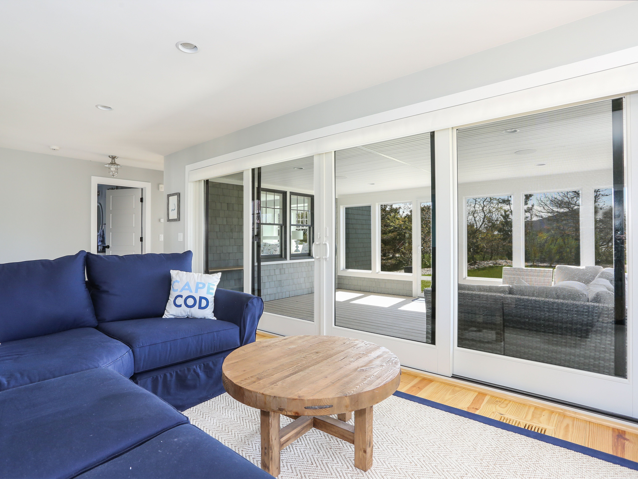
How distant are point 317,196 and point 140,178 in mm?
4623

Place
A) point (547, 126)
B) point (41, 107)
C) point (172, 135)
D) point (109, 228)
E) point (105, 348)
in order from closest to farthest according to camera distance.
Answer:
point (105, 348), point (547, 126), point (41, 107), point (172, 135), point (109, 228)

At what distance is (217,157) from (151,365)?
299cm

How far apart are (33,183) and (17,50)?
3725 millimetres

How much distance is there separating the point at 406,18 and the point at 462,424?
239 cm

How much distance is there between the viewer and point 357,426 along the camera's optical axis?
1.59 m

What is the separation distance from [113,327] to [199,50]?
6.51ft

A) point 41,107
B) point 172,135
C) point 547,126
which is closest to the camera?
point 547,126

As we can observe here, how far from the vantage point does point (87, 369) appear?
173 cm

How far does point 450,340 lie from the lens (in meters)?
2.61

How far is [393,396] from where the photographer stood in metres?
2.36

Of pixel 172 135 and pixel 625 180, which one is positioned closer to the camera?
pixel 625 180

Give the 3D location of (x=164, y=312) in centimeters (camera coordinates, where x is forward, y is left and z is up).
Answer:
(265, 114, -54)

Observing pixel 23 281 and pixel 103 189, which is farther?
pixel 103 189

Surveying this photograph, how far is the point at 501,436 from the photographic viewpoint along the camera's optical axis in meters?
1.88

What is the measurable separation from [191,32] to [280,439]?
8.02 feet

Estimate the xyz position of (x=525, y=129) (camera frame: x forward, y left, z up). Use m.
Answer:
(2.37, -1.37, 0.73)

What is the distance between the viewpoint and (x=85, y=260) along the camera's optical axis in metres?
2.52

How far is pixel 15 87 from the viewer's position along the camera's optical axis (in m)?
3.12

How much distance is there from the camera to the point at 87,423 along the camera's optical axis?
114 centimetres

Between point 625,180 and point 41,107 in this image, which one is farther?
point 41,107

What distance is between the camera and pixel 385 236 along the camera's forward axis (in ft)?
10.1

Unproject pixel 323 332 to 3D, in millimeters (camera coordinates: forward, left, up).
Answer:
(3390, -40, -888)
